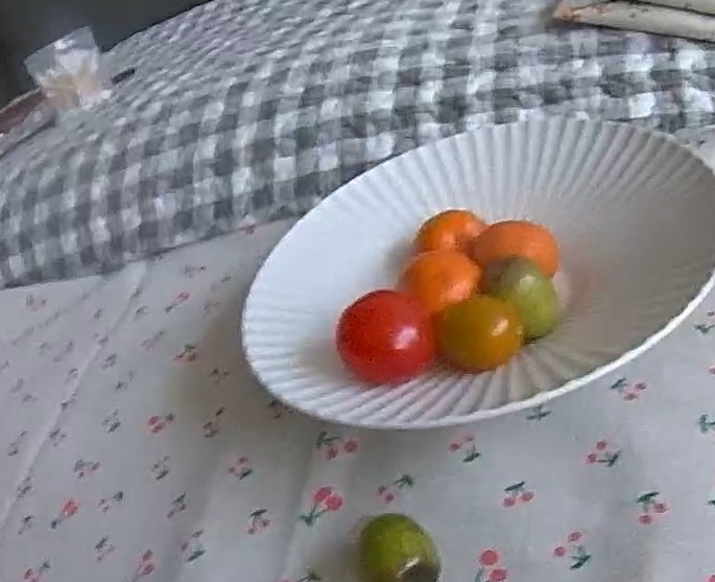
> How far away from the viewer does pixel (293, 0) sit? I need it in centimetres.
78.8 centimetres
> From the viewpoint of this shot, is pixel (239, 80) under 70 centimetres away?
yes
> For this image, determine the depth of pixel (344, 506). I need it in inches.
11.4 inches
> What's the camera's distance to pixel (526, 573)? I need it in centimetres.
23.5 centimetres
